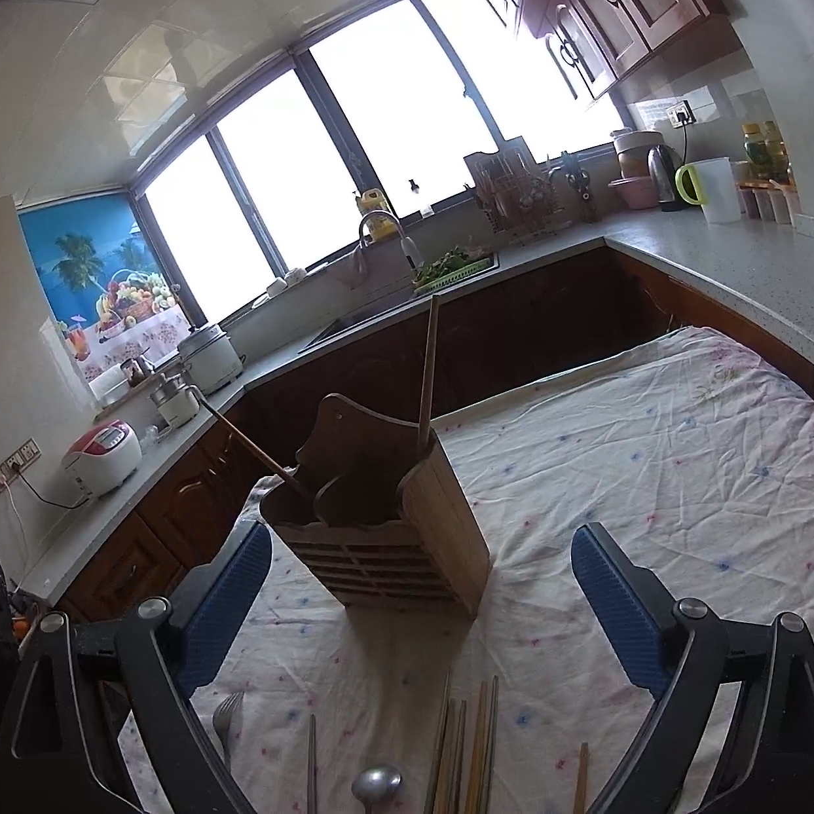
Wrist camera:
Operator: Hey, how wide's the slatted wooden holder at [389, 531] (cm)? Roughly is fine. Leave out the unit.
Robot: 17
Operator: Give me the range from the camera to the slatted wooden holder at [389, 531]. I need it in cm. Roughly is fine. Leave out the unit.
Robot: 25
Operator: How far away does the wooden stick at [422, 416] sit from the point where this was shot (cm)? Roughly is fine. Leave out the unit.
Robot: 27
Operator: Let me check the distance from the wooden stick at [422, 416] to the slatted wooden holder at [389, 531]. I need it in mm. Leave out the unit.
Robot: 79
